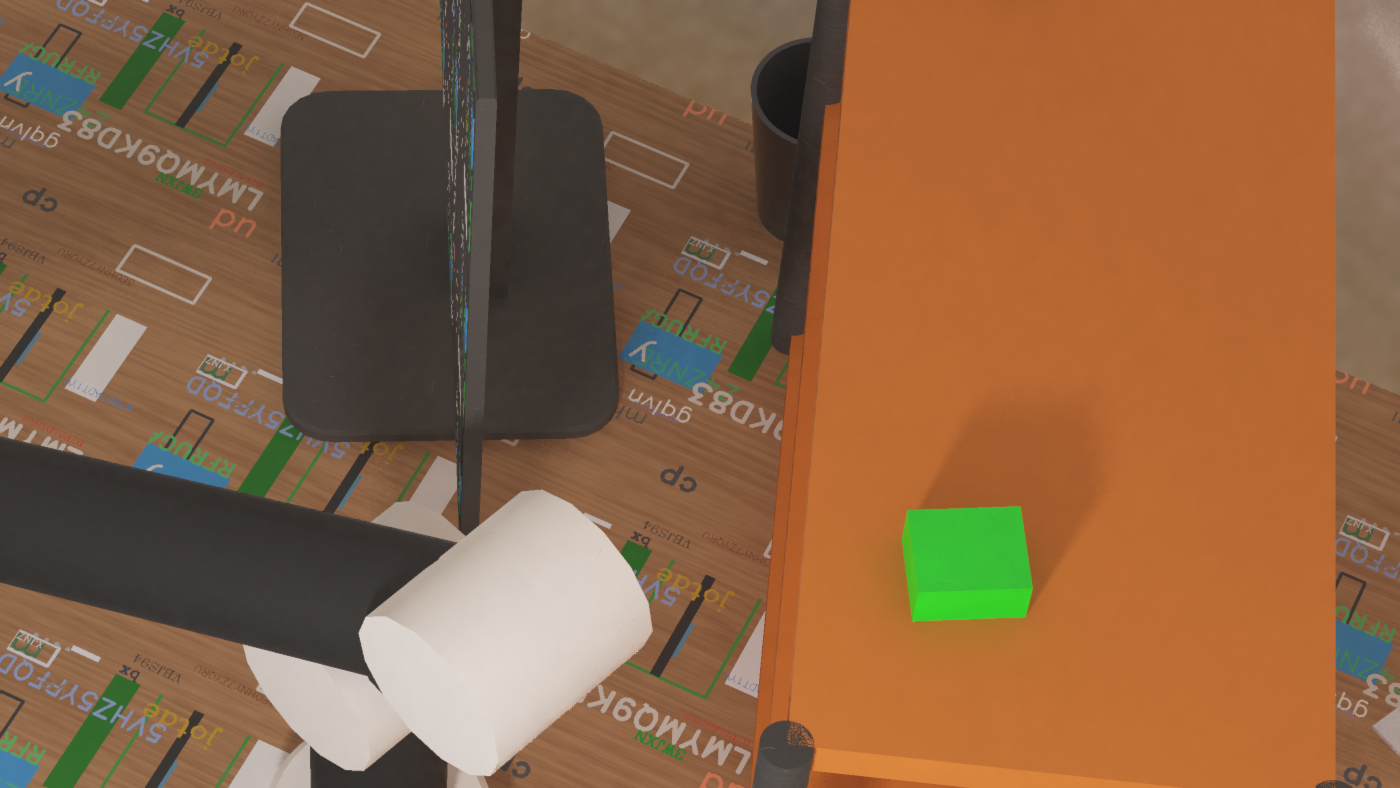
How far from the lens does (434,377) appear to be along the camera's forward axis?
2100mm

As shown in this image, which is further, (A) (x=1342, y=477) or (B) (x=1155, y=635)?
(A) (x=1342, y=477)

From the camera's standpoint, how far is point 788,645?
1.794 m

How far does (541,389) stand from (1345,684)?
16.82 inches

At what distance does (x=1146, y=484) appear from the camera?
1.625 m

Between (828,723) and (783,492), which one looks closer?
(828,723)

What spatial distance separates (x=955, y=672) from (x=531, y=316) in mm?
602

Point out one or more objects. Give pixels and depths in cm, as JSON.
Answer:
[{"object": "monitor", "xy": [397, 257], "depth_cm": 214.1}]

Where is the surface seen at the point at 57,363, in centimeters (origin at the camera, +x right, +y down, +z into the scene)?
(-32.5, -1.5, 210.2)

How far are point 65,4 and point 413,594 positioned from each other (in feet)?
2.218

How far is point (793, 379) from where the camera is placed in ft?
6.906

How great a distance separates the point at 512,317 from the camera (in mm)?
2124

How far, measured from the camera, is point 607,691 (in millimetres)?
2015

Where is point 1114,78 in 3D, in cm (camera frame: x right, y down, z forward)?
(17.4, -13.2, 174.0)

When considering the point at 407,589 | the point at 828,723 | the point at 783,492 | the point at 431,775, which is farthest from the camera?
the point at 783,492

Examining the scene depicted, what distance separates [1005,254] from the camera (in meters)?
1.684

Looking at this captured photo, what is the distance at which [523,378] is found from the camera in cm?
210.3

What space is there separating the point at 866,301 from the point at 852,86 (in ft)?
0.361
